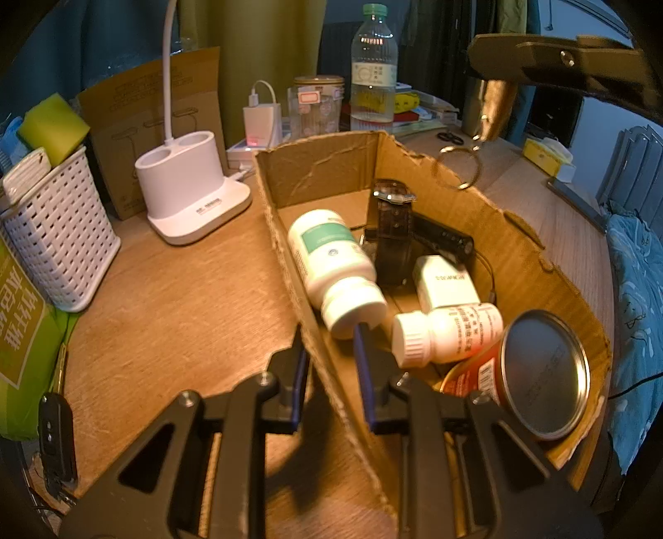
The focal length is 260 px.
* **cardboard box position in the image:** (x=539, y=265)
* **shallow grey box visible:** No
* **which farther the spot at (x=427, y=372) vs the spot at (x=452, y=117):** The spot at (x=452, y=117)
* **the red can distance from viewpoint:** 7cm
* **the spot at (x=236, y=68) range from camera:** 29cm
